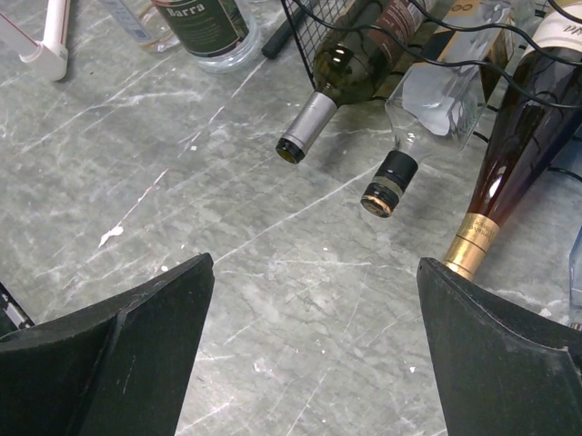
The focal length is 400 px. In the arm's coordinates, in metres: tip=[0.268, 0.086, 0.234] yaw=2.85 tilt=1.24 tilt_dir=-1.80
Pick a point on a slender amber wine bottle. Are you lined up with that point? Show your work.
Slender amber wine bottle: pixel (534, 129)
Going straight down, the gripper lands at: (368, 325)
Gap right in the image ≈ 0.150 m
Gap up in the image ≈ 0.150 m
Image right, in the arm's axes = (cos(yaw), sin(yaw)) = (cos(2.85), sin(2.85)) = (-0.958, 0.287)
Image up, in the arm's axes = (-sin(yaw), cos(yaw)) = (-0.287, -0.958)
Move = gap right × image right + gap up × image up = 0.150 × (-0.958, 0.287) + 0.150 × (-0.287, -0.958) = (-0.187, -0.101) m
New position = tip + move = (0.268, 0.086) + (-0.187, -0.101) = (0.081, -0.015) m
Length of the move = √((-0.187)² + (-0.101)²) = 0.213 m
Lined up (within 0.02 m)? 0.213 ≥ 0.02, so no
